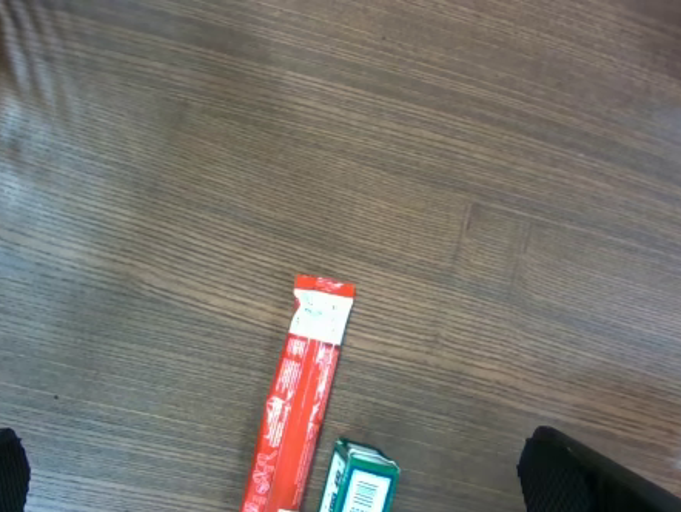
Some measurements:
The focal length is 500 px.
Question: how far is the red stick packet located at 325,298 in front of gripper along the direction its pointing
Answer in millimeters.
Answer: 152 millimeters

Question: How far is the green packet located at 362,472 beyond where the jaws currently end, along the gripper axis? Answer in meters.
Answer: 0.09 meters

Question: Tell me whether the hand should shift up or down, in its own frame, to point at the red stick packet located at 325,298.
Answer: down

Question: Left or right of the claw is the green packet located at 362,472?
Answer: right

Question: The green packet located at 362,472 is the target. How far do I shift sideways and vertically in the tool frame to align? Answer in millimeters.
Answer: right: 39 millimeters; down: 104 millimeters

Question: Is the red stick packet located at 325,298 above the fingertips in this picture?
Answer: yes

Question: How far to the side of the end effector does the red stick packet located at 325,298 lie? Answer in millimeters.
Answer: right: 25 millimeters

